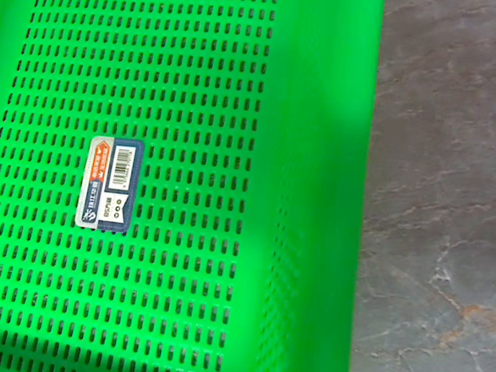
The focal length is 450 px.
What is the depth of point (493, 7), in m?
0.264
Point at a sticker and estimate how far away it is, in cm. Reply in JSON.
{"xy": [113, 165], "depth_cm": 27.9}
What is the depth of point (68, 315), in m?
0.262
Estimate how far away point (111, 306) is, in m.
0.259
